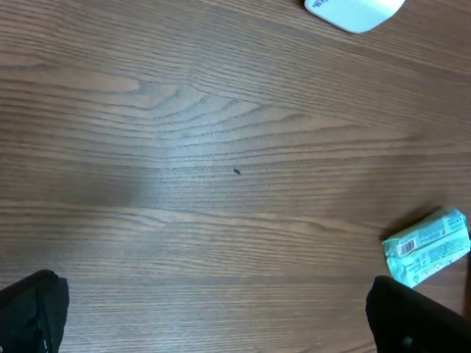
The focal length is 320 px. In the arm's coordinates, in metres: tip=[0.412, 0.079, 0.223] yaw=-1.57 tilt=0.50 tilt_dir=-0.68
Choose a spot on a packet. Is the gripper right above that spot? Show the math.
Packet: pixel (430, 245)
Spot straight below the gripper: (135, 194)
Gap right in the image ≈ 0.375 m
Gap up in the image ≈ -0.077 m
Image right, in the arm's axes = (cos(yaw), sin(yaw)) = (cos(-1.57), sin(-1.57)) = (0.001, -1.000)
Image up, in the arm's axes = (-sin(yaw), cos(yaw)) = (1.000, 0.001)
Move = gap right × image right + gap up × image up = 0.375 × (0.001, -1.000) + (-0.077) × (1.000, 0.001) = (-0.077, -0.375) m
Target = tip + move = (0.412, 0.079) + (-0.077, -0.375) = (0.335, -0.296) m
Length of the move = √((-0.077)² + (-0.375)²) = 0.383 m
Lined up (within 0.02 m)? 0.383 ≥ 0.02, so no
